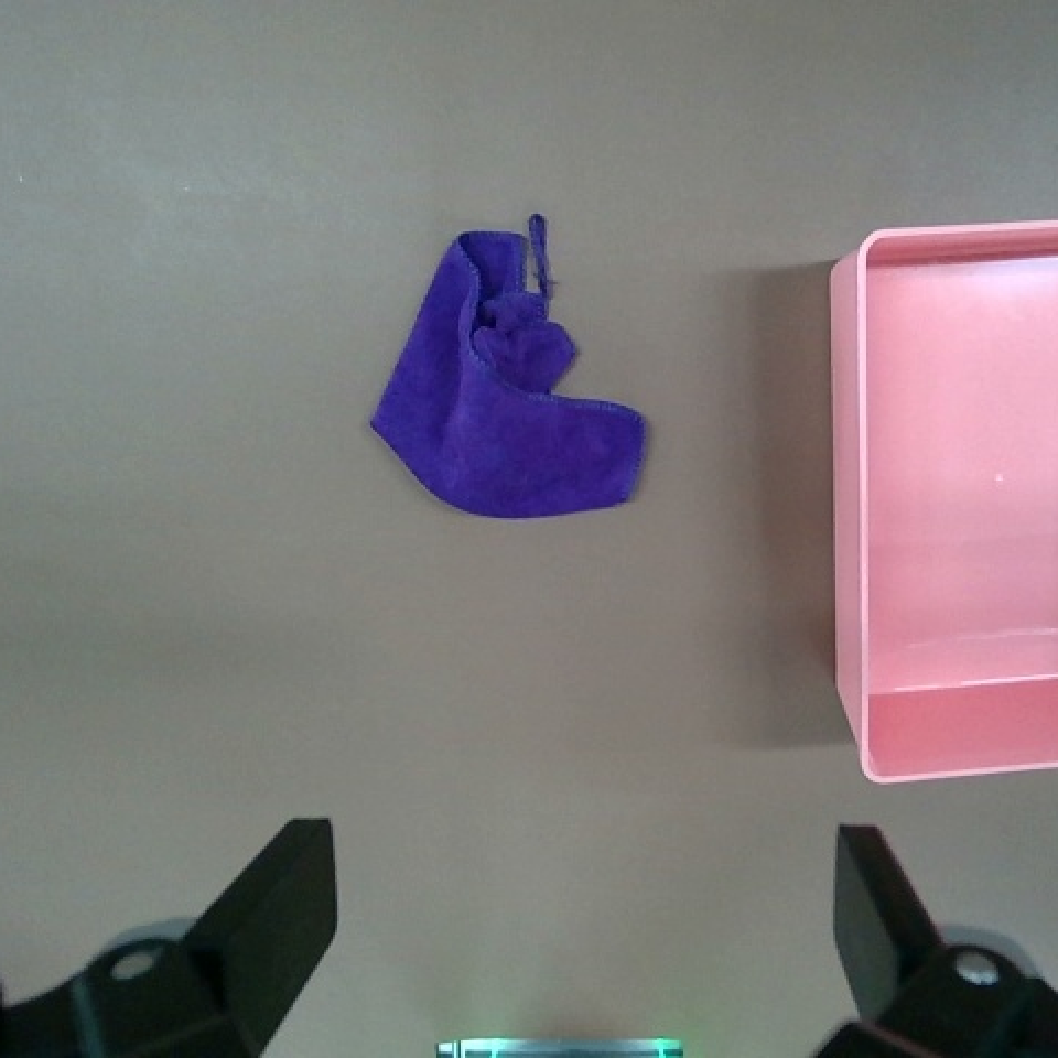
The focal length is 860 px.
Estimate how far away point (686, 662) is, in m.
0.60
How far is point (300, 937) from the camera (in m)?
0.14
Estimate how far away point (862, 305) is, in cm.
45.0
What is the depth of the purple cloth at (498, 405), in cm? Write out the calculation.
True span ≈ 16.7 cm
Endpoints: (434, 276), (553, 515)
Span in pixels = √((553 - 434)² + (515 - 276)²) = 267 px
Depth = focal length × true span / span in pixels = 860 × 16.7 / 267 = 53.8 cm
